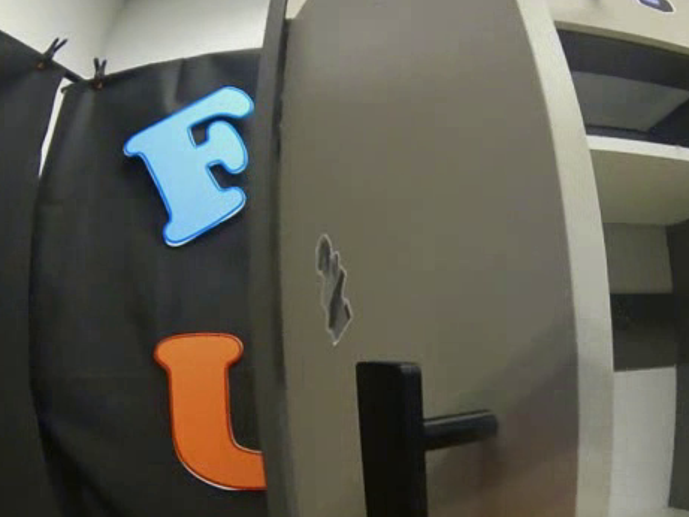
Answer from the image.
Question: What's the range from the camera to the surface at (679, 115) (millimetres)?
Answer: 518 millimetres.

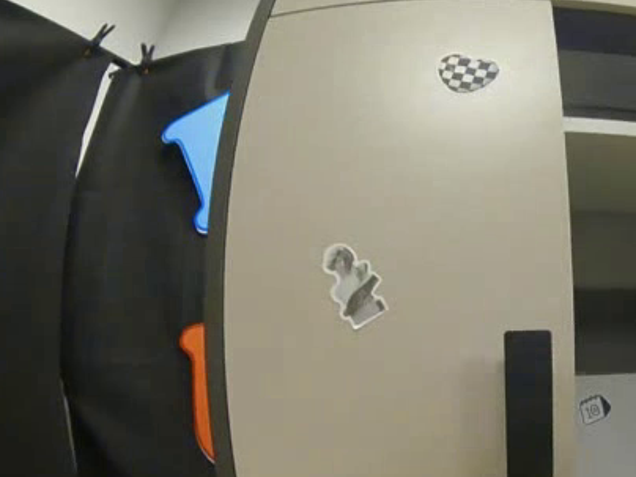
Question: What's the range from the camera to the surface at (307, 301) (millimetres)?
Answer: 357 millimetres.

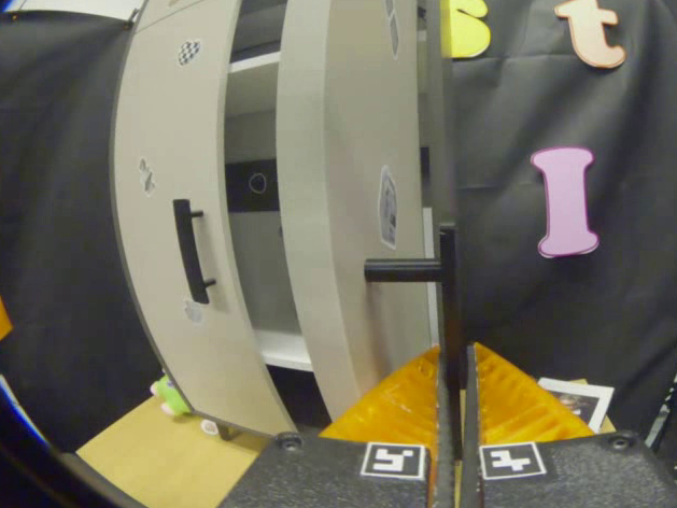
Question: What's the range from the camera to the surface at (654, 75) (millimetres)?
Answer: 498 millimetres.

